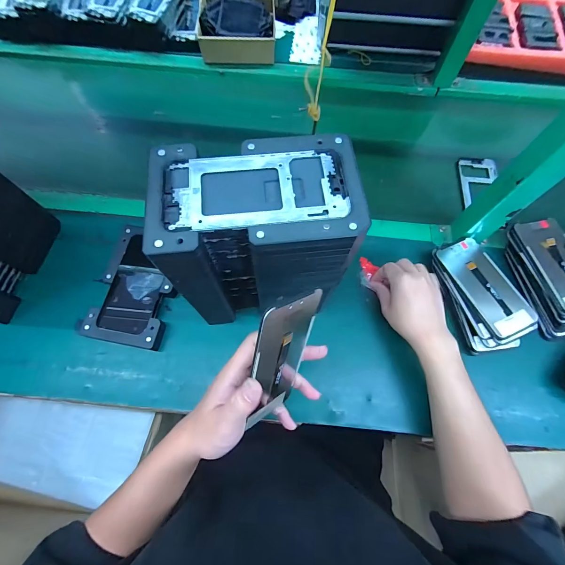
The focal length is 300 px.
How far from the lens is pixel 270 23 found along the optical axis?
670 mm

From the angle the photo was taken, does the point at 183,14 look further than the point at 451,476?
Yes

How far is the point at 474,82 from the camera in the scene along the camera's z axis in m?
0.669

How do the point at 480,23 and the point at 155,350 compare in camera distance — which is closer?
the point at 155,350

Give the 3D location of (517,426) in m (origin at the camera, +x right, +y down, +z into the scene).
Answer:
(0.333, 0.203, 0.423)

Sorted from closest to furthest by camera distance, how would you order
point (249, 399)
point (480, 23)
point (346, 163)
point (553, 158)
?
point (249, 399)
point (346, 163)
point (553, 158)
point (480, 23)

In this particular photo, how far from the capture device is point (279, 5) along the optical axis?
0.731m

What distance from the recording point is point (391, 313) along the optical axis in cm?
43.2

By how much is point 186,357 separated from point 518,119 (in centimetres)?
88.3

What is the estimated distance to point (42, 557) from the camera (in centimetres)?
29.6

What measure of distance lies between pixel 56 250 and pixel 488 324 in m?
0.701

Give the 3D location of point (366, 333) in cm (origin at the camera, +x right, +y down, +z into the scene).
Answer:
(12.9, 7.9, 46.1)

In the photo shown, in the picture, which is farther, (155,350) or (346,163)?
(155,350)

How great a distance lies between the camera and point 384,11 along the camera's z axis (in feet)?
2.064

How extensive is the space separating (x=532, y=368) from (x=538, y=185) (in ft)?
0.874

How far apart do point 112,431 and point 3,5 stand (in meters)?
1.000

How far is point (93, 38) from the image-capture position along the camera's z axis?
0.701 meters

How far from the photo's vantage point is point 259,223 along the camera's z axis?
0.834 ft

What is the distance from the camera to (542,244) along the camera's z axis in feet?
1.577

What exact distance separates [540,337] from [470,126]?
1.799ft

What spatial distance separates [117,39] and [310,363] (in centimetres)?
84.4

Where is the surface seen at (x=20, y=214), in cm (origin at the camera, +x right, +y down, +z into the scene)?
(-40.4, -10.5, 46.3)

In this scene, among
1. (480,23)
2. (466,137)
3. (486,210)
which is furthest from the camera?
(466,137)
